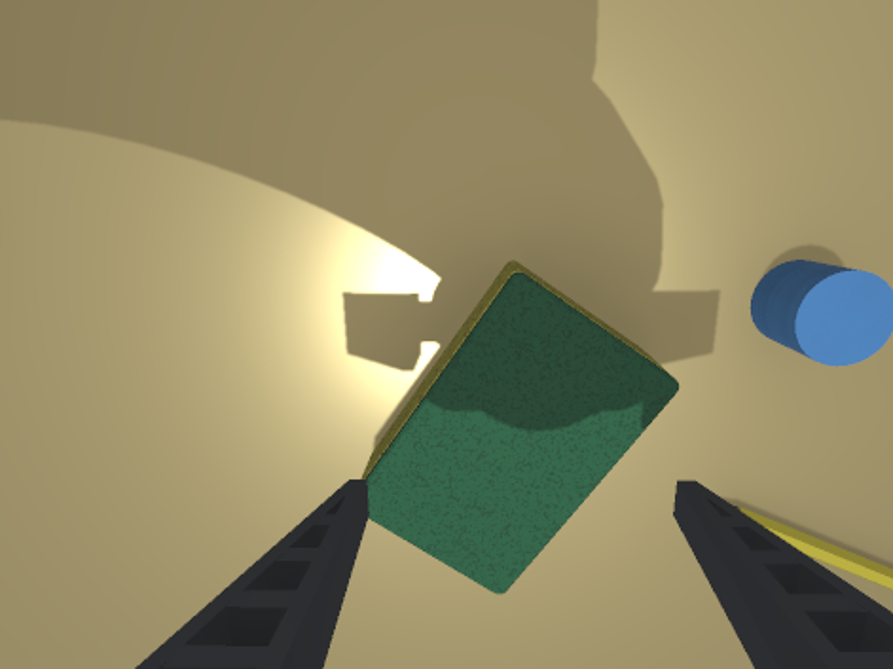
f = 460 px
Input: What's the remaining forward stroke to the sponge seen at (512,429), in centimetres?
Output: approximately 3 centimetres
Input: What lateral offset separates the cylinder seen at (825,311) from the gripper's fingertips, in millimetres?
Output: 98 millimetres right
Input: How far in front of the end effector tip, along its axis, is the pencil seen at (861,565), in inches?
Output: approximately 2 inches
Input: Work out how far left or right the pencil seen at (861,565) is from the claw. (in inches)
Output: 6 inches right
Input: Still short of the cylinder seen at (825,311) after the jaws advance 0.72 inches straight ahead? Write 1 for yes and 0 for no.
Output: 1
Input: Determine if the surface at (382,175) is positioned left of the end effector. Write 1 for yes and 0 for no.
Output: 1
